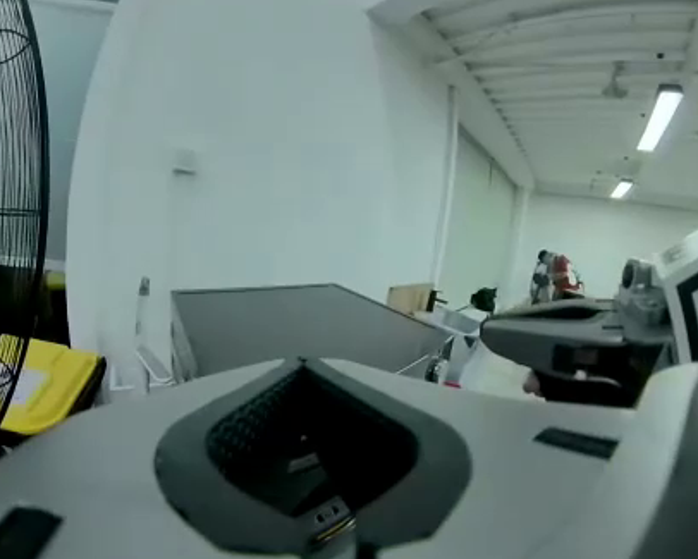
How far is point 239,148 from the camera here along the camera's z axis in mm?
846

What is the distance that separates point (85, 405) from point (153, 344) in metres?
0.339

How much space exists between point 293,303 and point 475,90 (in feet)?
8.809

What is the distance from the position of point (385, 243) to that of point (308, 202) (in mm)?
679

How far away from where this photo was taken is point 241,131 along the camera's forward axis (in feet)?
2.716

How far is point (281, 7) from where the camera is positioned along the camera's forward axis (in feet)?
2.430

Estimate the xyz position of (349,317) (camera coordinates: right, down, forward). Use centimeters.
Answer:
(0.3, 10.0, 69.9)

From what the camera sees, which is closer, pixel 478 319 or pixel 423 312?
pixel 423 312

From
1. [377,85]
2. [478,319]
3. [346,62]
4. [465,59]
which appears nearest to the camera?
[346,62]

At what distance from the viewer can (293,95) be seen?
3.054 ft

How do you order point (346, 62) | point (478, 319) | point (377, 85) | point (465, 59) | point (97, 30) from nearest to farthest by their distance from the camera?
1. point (97, 30)
2. point (346, 62)
3. point (377, 85)
4. point (465, 59)
5. point (478, 319)

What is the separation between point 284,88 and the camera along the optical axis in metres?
0.893

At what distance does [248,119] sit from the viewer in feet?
2.725

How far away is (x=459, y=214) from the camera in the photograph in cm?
285.9

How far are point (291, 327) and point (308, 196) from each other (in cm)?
75.4

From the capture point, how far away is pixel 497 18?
1.169 metres

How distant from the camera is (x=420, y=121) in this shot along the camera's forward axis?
167.3 cm

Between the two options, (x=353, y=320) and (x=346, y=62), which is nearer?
(x=353, y=320)

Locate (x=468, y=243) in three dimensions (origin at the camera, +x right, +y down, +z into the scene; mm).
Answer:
(1531, -419, 3254)

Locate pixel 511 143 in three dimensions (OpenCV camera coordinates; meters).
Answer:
(2.320, -1.744, 3.090)

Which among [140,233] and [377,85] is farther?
[377,85]

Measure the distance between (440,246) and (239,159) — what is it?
71.33 inches

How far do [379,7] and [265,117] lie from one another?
106.7 centimetres
